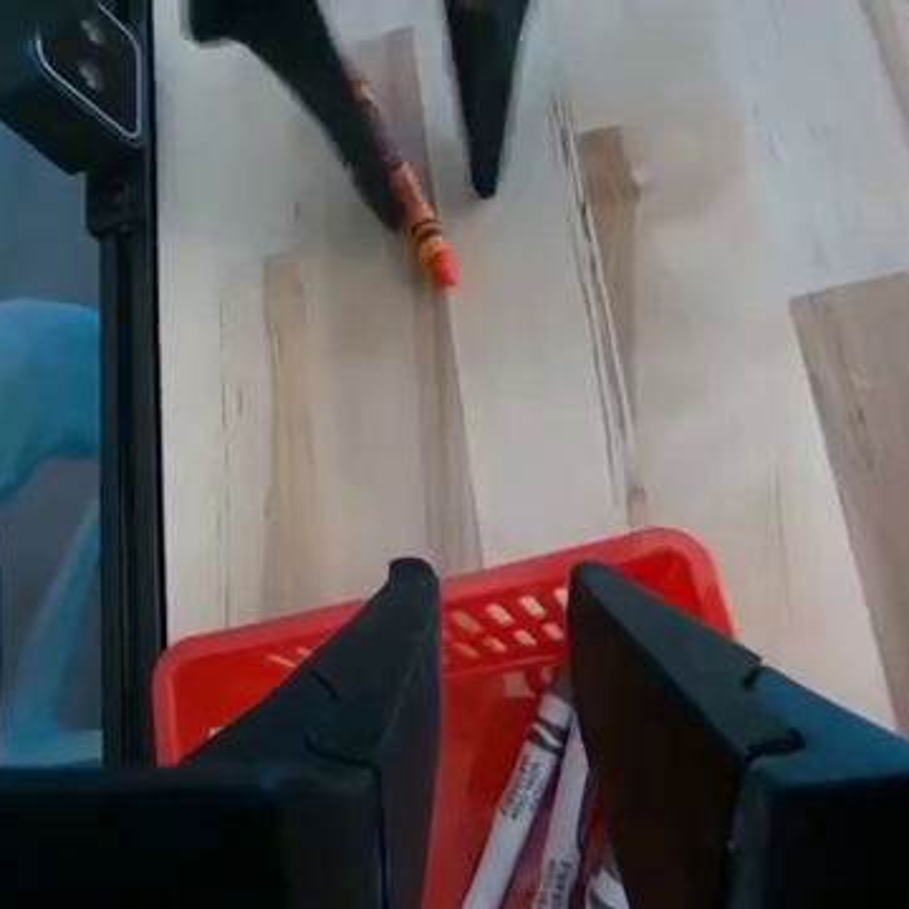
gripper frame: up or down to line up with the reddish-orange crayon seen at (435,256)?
up
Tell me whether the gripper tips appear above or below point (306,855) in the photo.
above
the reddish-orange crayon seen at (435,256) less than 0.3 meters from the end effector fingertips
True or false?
true
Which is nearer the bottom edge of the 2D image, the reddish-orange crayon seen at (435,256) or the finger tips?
the finger tips
